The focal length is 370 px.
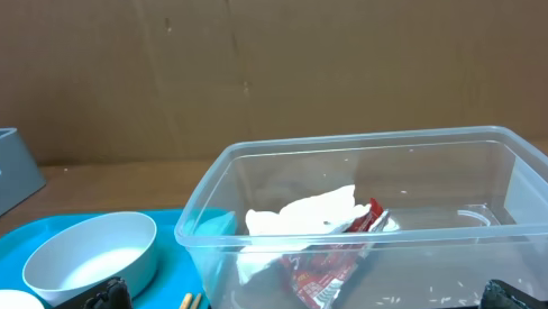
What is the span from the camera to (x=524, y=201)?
328 mm

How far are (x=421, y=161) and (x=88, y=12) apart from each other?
0.546 meters

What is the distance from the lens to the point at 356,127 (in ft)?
1.986

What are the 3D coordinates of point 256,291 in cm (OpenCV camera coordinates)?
(-1.4, 11.5, 30.4)

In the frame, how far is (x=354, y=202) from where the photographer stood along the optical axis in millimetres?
441

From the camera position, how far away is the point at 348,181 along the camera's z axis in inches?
16.82

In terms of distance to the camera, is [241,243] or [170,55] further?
[170,55]

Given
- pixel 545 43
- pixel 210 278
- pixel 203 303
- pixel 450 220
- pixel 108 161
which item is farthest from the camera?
pixel 108 161

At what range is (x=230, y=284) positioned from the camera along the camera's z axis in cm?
30.4

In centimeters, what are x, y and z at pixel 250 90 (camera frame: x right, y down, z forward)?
(-3.6, -10.5, 60.7)

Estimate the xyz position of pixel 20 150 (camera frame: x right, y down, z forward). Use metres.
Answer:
(-0.403, -0.007, 0.614)

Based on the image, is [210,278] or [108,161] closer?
[210,278]

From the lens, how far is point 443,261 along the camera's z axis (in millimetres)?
262

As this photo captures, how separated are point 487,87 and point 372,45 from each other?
19.2 centimetres

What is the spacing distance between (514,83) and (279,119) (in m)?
0.375

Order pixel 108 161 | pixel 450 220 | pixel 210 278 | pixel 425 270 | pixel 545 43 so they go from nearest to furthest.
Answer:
pixel 425 270
pixel 210 278
pixel 450 220
pixel 545 43
pixel 108 161

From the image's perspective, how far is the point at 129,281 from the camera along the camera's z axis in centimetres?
35.0

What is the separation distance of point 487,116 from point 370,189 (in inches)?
11.13

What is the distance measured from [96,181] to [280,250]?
49.3cm

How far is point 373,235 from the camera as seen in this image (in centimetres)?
25.4

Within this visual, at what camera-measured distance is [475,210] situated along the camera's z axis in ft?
1.338

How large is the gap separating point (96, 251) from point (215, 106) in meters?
0.301

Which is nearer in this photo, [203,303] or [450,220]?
[203,303]
